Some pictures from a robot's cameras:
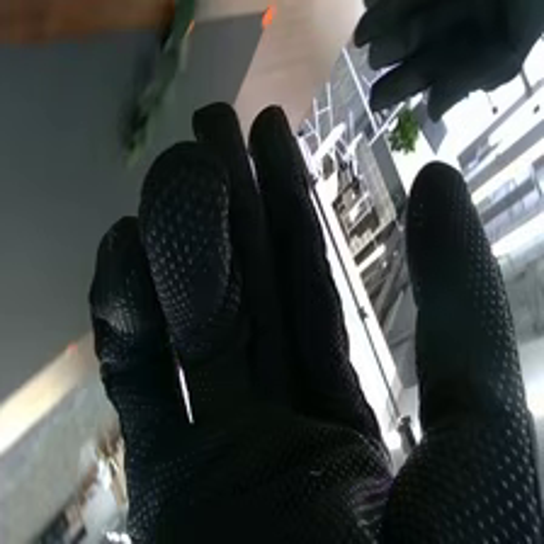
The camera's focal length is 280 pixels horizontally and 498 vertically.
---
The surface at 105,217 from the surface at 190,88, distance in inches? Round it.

4 inches

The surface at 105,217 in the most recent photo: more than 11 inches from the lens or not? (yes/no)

No

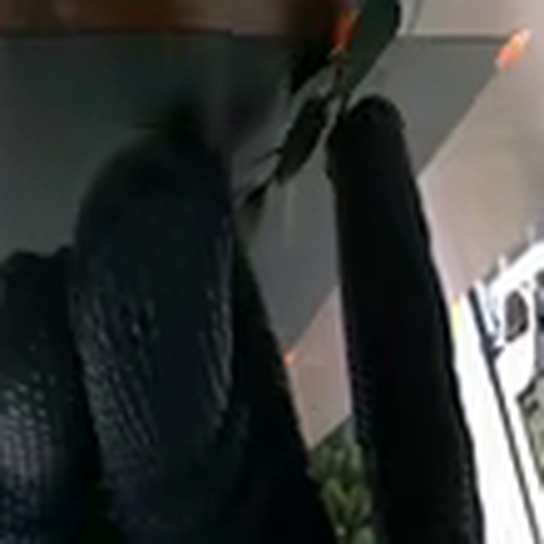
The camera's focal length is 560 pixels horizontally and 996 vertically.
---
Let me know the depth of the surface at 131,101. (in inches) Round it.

5 inches

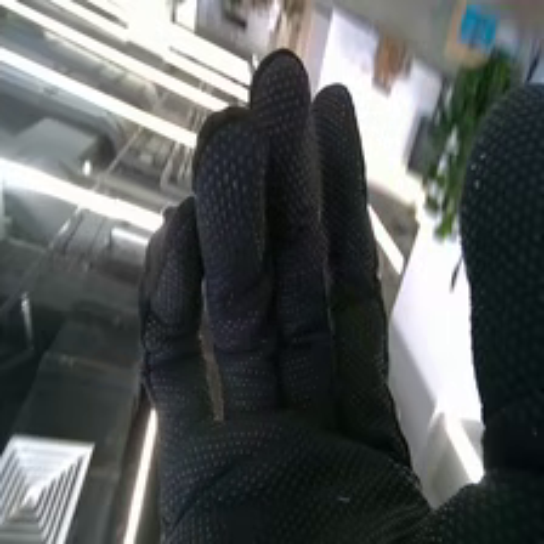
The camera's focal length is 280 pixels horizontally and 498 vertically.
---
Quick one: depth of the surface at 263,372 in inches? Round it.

4 inches

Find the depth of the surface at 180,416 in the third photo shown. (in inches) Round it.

4 inches

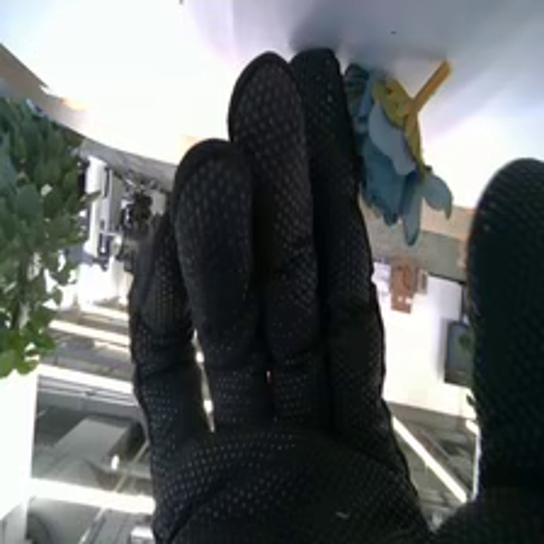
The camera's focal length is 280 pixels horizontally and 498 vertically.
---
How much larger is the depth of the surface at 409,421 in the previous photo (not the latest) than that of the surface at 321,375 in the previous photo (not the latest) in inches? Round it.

122 inches

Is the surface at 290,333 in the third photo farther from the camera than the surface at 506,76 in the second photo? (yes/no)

No

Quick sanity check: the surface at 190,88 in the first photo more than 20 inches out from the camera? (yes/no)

No

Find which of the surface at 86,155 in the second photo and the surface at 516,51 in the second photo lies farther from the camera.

The surface at 516,51 in the second photo

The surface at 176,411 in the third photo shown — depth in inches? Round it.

4 inches

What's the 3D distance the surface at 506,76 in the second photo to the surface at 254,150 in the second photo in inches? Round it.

4 inches

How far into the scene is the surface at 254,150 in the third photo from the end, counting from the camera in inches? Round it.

6 inches

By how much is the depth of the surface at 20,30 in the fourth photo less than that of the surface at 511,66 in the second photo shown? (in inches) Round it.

2 inches

